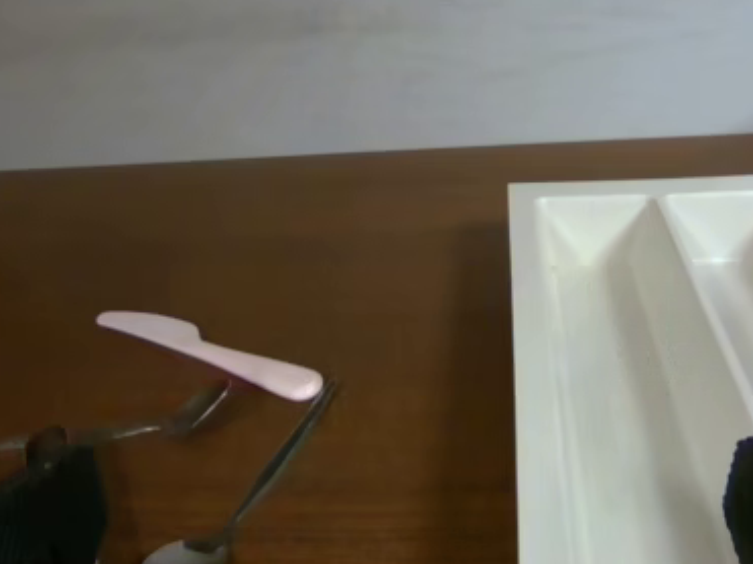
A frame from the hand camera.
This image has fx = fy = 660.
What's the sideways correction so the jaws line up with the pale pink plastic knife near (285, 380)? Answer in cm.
Left by 7.4 cm
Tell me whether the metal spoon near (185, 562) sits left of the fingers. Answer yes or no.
Yes
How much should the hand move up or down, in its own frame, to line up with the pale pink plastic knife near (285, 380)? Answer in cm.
Down by 15.4 cm
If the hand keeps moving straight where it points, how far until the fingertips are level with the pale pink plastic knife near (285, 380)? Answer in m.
Roughly 0.220 m
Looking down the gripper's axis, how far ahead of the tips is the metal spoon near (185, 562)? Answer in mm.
Roughly 111 mm
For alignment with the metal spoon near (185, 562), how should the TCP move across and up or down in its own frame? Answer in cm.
Left by 9.5 cm / down by 16.3 cm
